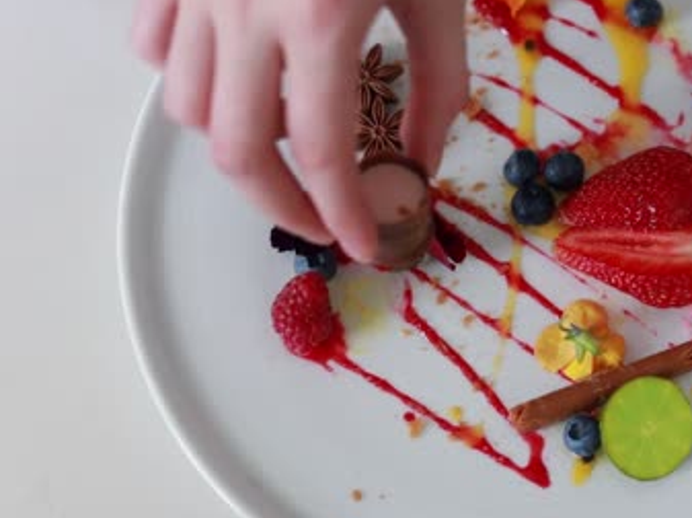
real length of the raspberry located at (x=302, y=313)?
Roughly 2.6cm
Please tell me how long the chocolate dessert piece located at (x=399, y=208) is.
Roughly 3.3cm
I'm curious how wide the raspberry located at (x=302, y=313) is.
Roughly 1.9cm
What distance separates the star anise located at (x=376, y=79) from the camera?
Roughly 57.5cm
